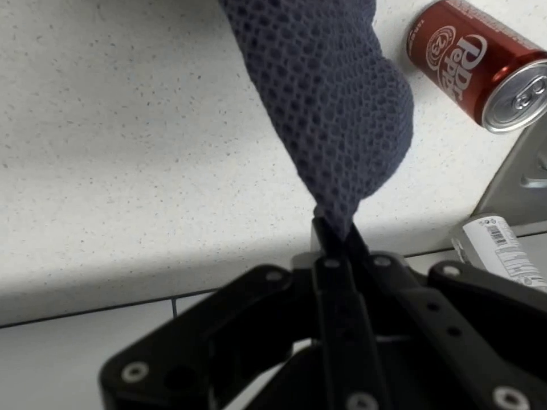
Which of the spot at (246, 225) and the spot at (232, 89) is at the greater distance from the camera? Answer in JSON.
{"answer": "spot at (246, 225)"}
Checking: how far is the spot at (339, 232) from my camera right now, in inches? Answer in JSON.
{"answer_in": 5.7}
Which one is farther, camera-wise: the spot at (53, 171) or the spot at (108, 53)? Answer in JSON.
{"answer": "spot at (53, 171)"}
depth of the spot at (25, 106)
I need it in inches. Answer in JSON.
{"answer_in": 11.4}
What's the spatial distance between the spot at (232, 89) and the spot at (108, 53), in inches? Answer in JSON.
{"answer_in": 3.7}
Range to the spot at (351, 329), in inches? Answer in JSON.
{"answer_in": 3.5}
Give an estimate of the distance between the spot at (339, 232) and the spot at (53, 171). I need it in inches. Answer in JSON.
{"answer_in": 11.1}
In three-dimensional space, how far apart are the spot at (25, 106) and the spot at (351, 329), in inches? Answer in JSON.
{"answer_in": 11.6}
